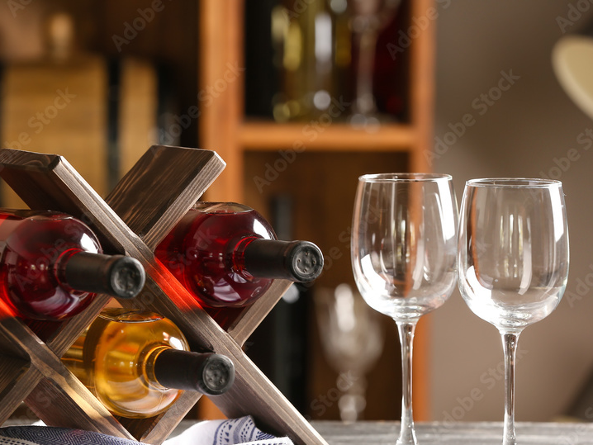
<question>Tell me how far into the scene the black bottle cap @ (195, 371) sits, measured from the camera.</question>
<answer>975 millimeters.</answer>
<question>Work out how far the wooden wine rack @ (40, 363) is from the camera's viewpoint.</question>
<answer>1012 millimeters.</answer>
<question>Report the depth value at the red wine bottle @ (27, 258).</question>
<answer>989 millimeters.</answer>
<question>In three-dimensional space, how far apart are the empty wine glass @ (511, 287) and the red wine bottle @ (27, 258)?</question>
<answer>345 millimeters.</answer>
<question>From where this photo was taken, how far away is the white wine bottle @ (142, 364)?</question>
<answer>1033 millimeters.</answer>
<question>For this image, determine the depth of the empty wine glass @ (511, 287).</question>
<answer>1027 millimeters.</answer>
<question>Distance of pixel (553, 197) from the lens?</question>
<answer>1025 millimeters.</answer>
